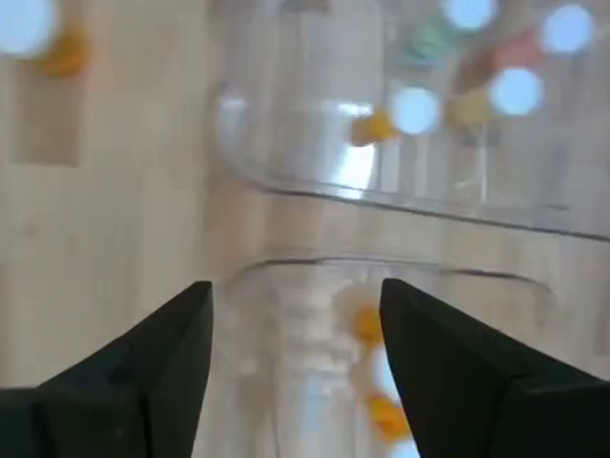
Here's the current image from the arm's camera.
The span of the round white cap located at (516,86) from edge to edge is 0.03 m.
